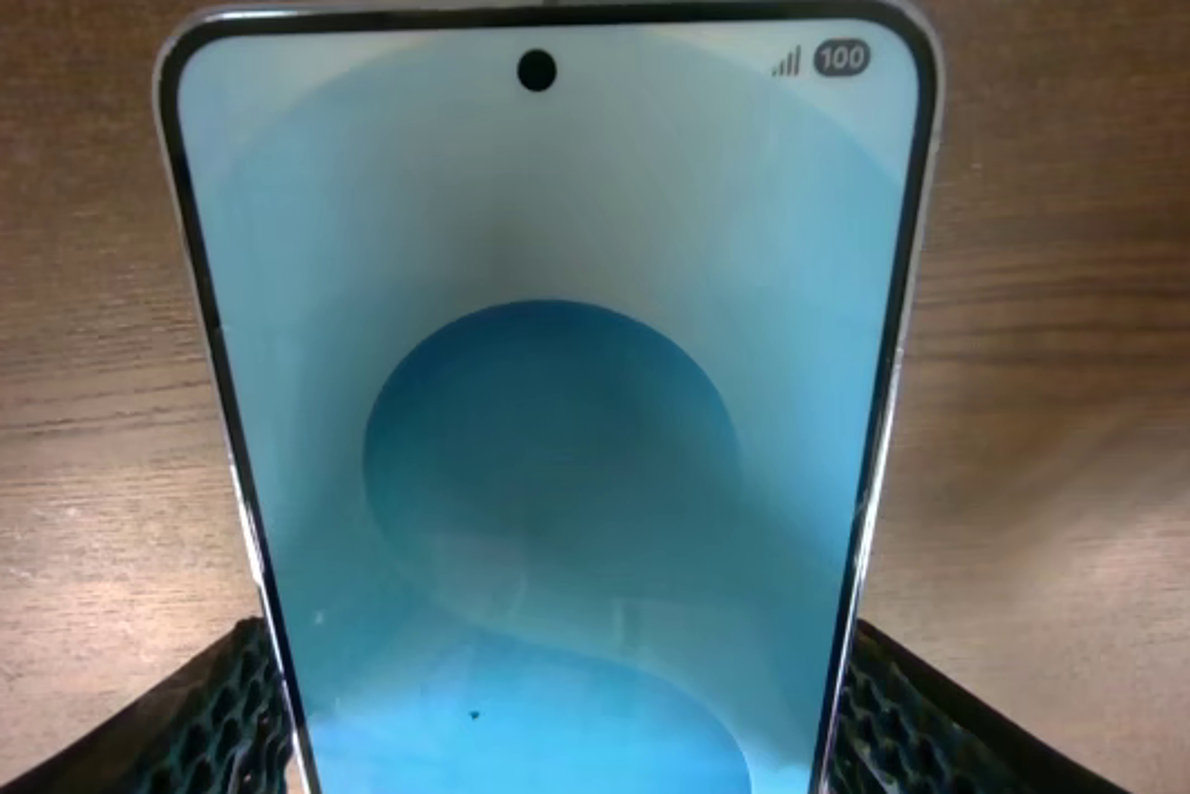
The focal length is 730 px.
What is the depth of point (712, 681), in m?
0.087
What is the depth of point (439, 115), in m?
0.064
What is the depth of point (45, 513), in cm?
23.8
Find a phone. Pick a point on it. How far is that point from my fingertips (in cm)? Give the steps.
Where the fingertips would meet: at (558, 661), depth ≈ 9.5 cm
Phone: at (551, 215), depth ≈ 6.7 cm
Forward = object depth − fingertip depth = 6.7 − 9.5 = -2.8 cm
Right of the fingertips ≈ 0.0 cm
Down from the fingertips ≈ -5.1 cm
Total distance = √(forward² + right² + down²) = √((-2.8)² + 0.0² + (-5.1)²) = 5.8 cm
